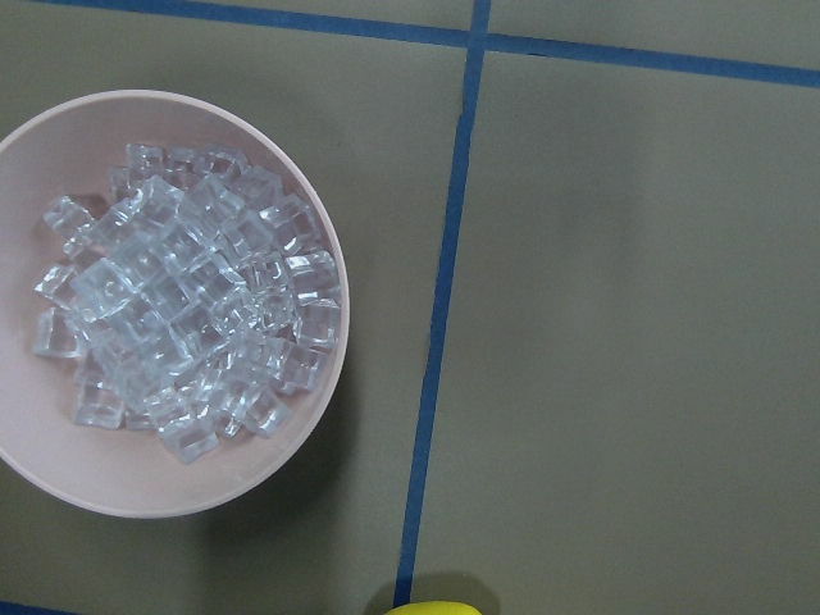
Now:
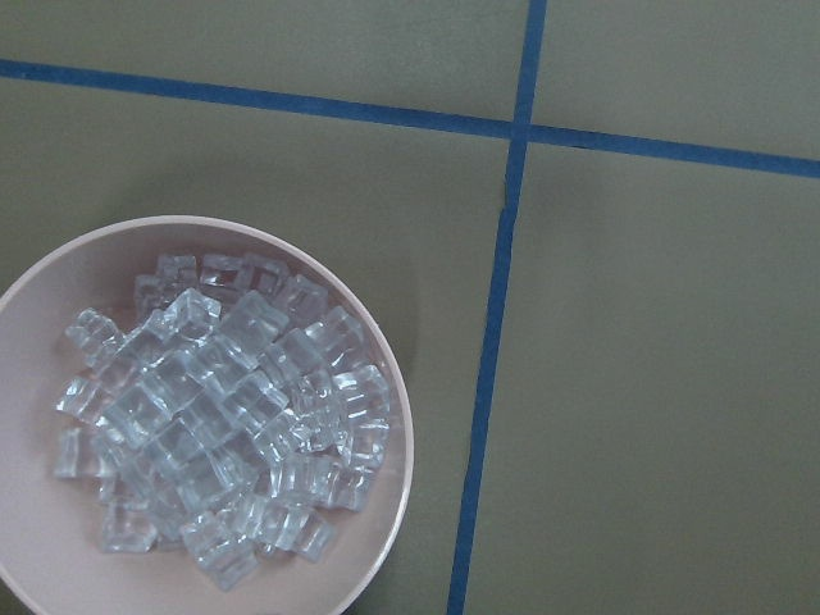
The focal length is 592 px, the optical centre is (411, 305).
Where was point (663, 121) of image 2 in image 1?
[617, 27]
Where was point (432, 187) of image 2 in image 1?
[392, 95]
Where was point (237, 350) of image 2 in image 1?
[198, 233]
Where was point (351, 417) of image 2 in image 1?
[301, 297]
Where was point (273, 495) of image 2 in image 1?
[230, 371]
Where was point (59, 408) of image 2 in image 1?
[38, 289]
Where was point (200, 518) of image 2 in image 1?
[163, 392]
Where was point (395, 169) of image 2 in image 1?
[357, 78]
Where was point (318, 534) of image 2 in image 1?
[275, 414]
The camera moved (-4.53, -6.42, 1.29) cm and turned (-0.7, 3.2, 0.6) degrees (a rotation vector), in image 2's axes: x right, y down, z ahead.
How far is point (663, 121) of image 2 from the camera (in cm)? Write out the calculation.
Match in image 1: (617, 27)
Lens distortion: small
With the camera's turn undone = (617, 27) rotated by (0.7, -3.2, -0.6) degrees = (579, 21)
Parallax in y = 21 - 121 = -100 px
Pixels from centre = 21 - 305 = -284 px
Depth = (focal length × move down - pixels from centre × move ahead) / parallax = (592 × (-6.42) - (-284) × 1.29) / (-100) = (-3800.64 - (-366.36)) / (-100) = -3434.28 / (-100) = 34.3 cm
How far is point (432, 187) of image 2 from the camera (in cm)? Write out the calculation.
Match in image 1: (392, 95)
Lens distortion: small
With the camera's turn undone = (392, 95) rotated by (0.7, -3.2, -0.6) degrees = (356, 86)
Parallax in y = 86 - 187 = -101 px
Pixels from centre = 86 - 305 = -219 px
Depth = (focal length × move down - pixels from centre × move ahead) / parallax = (592 × (-6.42) - (-219) × 1.29) / (-101) = (-3800.64 - (-282.51)) / (-101) = -3518.13 / (-101) = 34.8 cm
